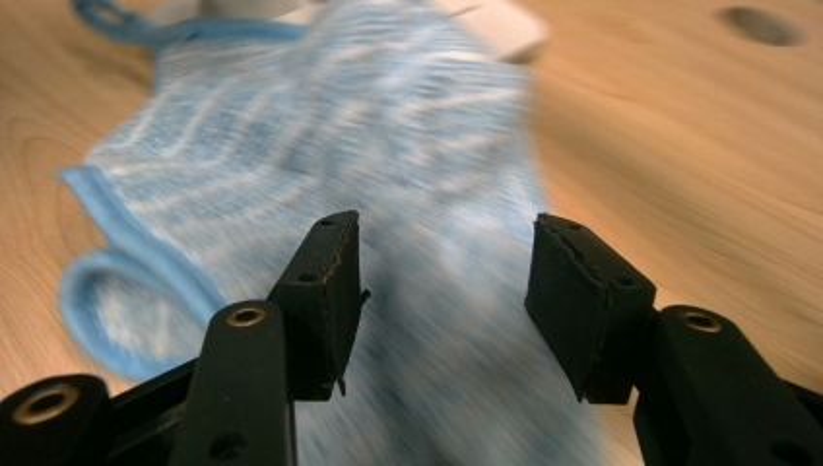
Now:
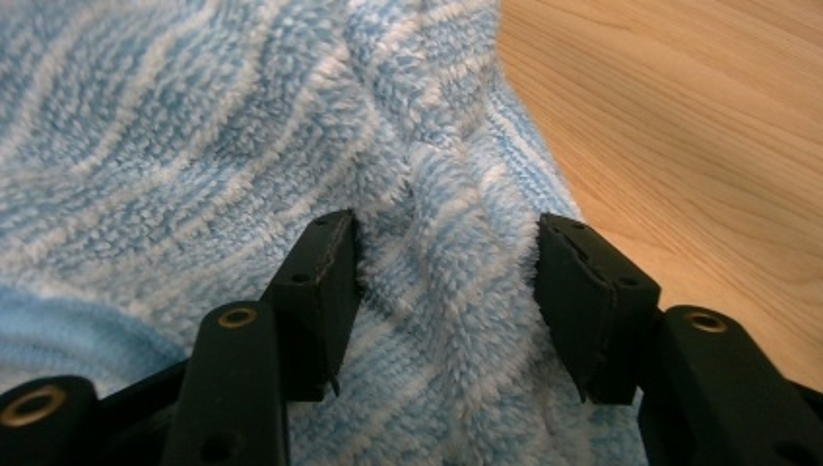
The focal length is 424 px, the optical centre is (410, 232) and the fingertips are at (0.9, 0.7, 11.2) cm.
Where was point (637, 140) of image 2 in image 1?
[642, 196]
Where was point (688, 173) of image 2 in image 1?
[684, 226]
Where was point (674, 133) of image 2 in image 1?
[672, 191]
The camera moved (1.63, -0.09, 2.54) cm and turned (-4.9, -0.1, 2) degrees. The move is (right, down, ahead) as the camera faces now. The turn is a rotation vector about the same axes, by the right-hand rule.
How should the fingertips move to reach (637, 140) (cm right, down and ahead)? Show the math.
Same point in image 1: (642, 196)
Lens distortion: small
Without the rotation = (642, 196) rotated by (4.9, 0.1, -2) degrees = (644, 151)
Disparity in y = 151 - 140 = 11 px
Pixels from centre = 151 - 232 = -81 px
Depth = (focal length * move down - pixels from centre * move ahead) / disparity = (424 * (-0.09) - (-81) * 2.54) / 11 = (-38.16 - (-205.74)) / 11 = 167.58 / 11 = 15.2 cm
Right of the camera = (x - centre x) * depth / focal length = (637 - 410) * 15.2 / 424 = 8.1 cm
Down from the camera = (y - centre y) * depth / focal length = (140 - 232) * 15.2 / 424 = -3.3 cm
Offset = (right, down, depth) - fingertips = (8.1, -3.3, 15.2) - (0.9, 0.7, 11.2) = (7.2, -4.0, 4.0) cm
Between the fingers? no
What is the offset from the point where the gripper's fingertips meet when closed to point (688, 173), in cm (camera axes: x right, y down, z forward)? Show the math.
Same point in image 1: (684, 226)
Lens distortion: small
Without the rotation = (684, 226) rotated by (4.9, 0.1, -2) degrees = (686, 180)
Disparity in y = 180 - 173 = 7 px, too small to triangulate
Estimated depth ≈ 14.5 cm
Right of the camera = (x - centre x) * depth / focal length = (688 - 410) * 14.5 / 424 = 9.5 cm
Down from the camera = (y - centre y) * depth / focal length = (173 - 232) * 14.5 / 424 = -2.0 cm
Offset = (right, down, depth) - fingertips = (9.5, -2.0, 14.5) - (0.9, 0.7, 11.2) = (8.6, -2.7, 3.3) cm
Between the fingers? no
